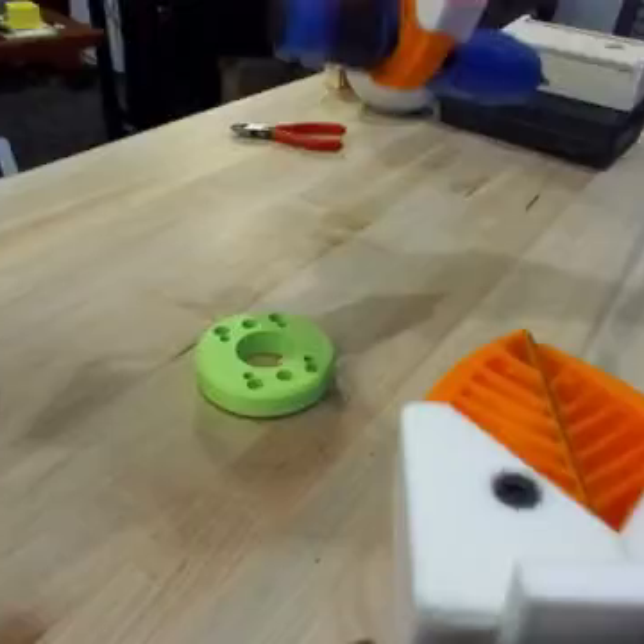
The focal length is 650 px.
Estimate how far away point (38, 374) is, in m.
0.411
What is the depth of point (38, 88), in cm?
368.7
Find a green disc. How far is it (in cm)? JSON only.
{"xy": [265, 355], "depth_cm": 43.8}
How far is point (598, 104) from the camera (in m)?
0.782
